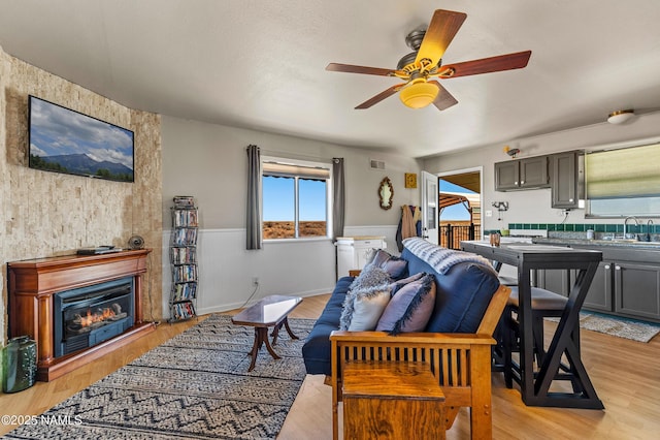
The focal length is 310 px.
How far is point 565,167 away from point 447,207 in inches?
177

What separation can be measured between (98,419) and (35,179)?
2.00 meters

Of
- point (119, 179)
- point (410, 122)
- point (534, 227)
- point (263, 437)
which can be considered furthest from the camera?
point (534, 227)

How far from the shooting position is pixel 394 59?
7.98ft

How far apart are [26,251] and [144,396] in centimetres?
156

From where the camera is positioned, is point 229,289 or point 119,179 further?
point 229,289

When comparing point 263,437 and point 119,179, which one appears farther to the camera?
point 119,179

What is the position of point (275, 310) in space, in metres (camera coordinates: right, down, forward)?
(-0.47, 0.78, 2.65)

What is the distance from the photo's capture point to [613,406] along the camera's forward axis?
193 centimetres

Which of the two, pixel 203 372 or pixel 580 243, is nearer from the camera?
pixel 203 372

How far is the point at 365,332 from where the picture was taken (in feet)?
4.97

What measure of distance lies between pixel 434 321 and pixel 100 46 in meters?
2.93

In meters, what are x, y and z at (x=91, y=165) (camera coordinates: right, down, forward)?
(-2.30, -0.52, 2.97)

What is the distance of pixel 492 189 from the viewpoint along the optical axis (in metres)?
5.30

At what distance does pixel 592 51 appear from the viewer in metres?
2.33

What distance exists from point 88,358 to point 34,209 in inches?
52.3

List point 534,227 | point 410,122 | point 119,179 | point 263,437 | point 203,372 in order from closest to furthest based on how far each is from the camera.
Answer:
point 263,437 < point 203,372 < point 119,179 < point 410,122 < point 534,227

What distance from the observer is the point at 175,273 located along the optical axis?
359 cm

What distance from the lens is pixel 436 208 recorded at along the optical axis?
6.04 meters

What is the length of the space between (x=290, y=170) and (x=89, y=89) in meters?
2.53

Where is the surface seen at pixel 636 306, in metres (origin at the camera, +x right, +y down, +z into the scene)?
(3.41, 0.96, 3.43)

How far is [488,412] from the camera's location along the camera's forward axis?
142 centimetres

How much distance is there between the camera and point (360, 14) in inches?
75.3
